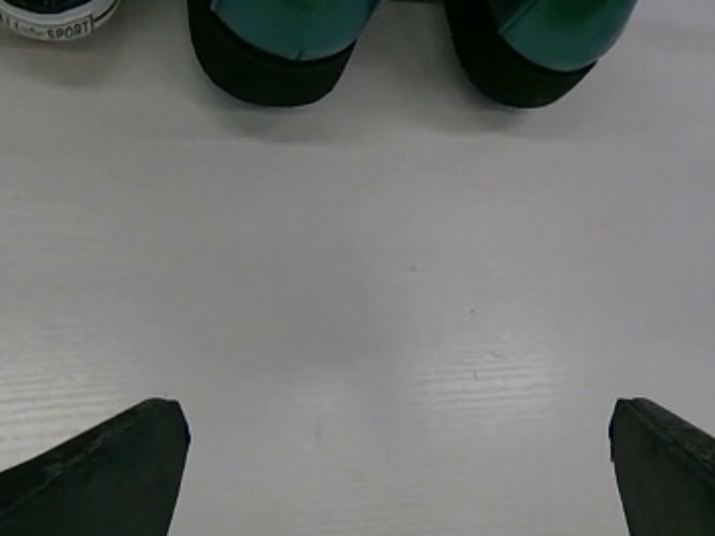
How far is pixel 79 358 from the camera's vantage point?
358 mm

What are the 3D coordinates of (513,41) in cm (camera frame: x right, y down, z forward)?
(7.7, -11.1, 38.9)

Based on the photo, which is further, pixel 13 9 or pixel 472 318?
pixel 472 318

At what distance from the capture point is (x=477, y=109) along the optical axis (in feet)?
1.497

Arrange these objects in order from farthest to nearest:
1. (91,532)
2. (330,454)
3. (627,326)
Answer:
(627,326)
(330,454)
(91,532)

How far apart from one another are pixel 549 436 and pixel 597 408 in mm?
36

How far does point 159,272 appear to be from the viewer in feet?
1.243

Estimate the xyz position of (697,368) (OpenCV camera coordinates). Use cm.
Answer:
(20.4, 6.0, 45.2)

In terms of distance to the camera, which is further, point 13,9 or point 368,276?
point 368,276

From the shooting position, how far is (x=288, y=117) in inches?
16.54

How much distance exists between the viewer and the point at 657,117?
49.5 centimetres

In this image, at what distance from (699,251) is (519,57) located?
183mm

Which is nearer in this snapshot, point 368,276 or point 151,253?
point 151,253

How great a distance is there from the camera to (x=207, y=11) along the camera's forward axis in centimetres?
35.2

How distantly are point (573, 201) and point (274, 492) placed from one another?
239 mm

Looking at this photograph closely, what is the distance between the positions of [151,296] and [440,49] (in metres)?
0.217

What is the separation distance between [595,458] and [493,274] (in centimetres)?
11.6

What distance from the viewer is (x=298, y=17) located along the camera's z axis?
331 mm

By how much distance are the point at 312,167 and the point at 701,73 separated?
284mm

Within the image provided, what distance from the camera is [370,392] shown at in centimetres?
39.1

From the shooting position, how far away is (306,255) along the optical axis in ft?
1.318

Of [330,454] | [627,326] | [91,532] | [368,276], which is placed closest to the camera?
[91,532]

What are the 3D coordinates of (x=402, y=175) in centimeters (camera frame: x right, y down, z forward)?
(2.5, -4.9, 43.0)
